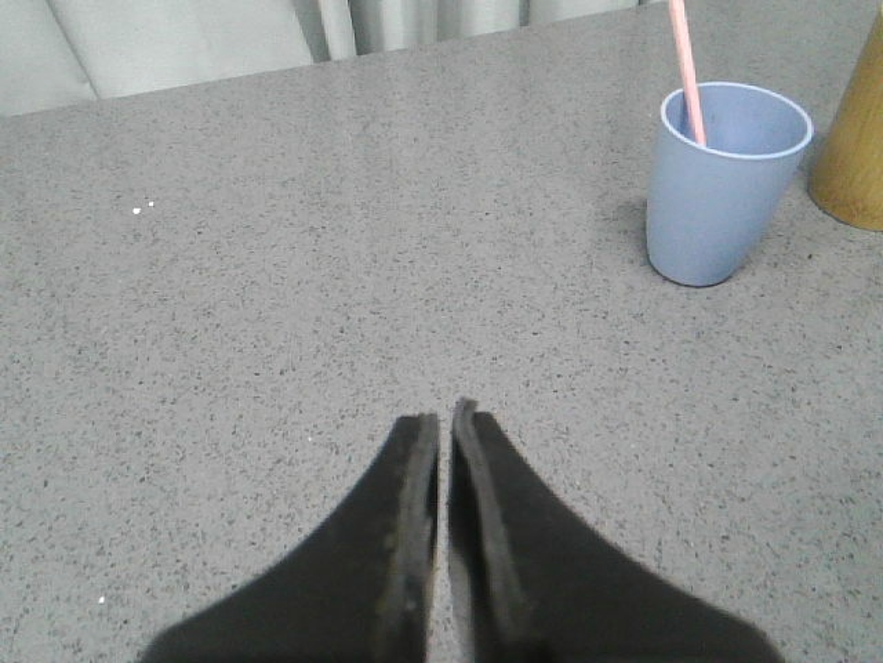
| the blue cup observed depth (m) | 0.36 |
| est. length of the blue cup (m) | 0.12 |
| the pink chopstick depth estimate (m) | 0.39 |
